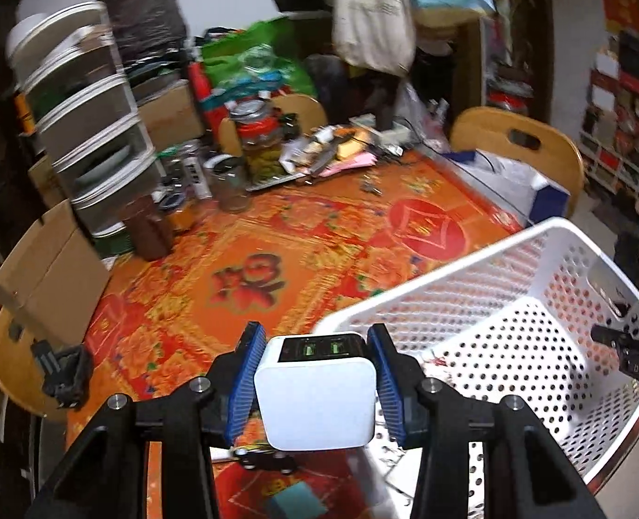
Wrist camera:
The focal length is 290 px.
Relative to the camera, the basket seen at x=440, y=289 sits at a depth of 24.4 cm.
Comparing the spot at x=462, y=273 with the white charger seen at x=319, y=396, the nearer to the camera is the white charger seen at x=319, y=396.
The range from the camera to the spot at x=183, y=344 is 38.2 cm.
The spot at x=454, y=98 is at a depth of 88.9 cm.
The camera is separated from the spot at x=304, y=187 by 62.7 cm.
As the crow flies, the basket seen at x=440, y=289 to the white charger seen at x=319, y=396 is 19.2 cm.
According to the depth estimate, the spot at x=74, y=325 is 38.1 cm from the camera.
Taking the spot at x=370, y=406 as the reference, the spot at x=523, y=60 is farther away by 126.1 cm.
